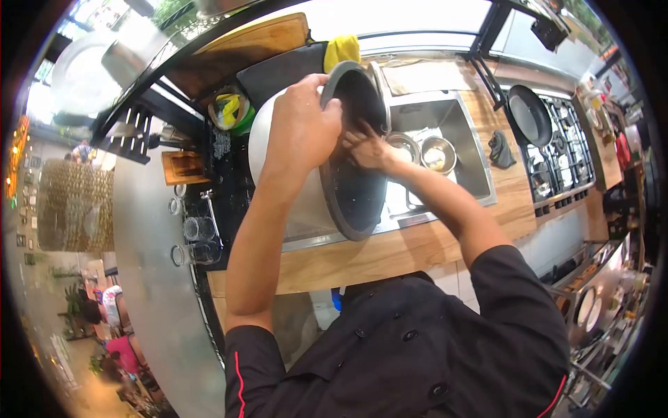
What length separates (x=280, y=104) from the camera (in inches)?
8.80

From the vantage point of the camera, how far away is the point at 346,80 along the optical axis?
0.58 meters

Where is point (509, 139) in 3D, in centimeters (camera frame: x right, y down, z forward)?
(64.1, -26.3, 54.1)

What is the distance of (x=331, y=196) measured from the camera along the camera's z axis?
306 mm

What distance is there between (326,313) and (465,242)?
1.30m

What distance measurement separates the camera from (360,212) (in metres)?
0.57

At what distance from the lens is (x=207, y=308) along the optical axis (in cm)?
63.9

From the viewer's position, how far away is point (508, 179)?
537 millimetres

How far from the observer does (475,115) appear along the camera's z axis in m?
0.56

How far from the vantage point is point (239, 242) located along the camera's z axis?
10.23 inches

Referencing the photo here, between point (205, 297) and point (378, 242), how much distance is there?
2.106 feet

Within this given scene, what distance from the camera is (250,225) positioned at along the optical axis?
0.24 metres

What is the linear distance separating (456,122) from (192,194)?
0.98 meters

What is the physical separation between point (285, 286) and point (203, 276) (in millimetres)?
327

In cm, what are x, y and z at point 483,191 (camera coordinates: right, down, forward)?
(50.6, -6.8, 58.6)

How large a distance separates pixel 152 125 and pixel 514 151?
1252 mm

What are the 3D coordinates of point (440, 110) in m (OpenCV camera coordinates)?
(0.413, -0.387, 0.674)

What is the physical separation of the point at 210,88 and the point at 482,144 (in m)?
0.92
